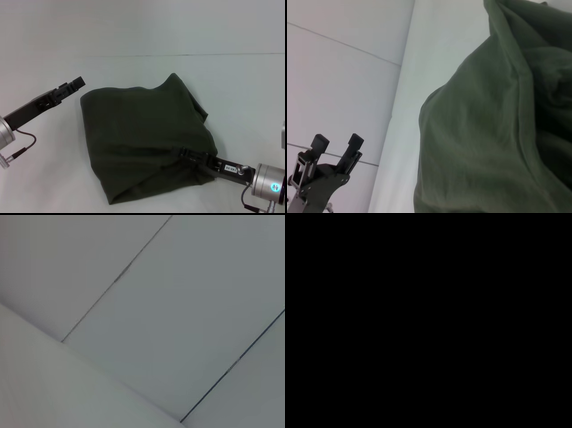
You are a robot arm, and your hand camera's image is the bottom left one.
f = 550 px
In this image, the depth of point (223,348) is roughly 1.227 metres.
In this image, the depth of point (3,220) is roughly 0.908 metres.
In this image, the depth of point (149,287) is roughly 1.076 metres.
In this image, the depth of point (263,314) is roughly 1.235 metres.
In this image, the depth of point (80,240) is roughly 0.977 metres.
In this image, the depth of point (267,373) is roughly 1.195 metres.
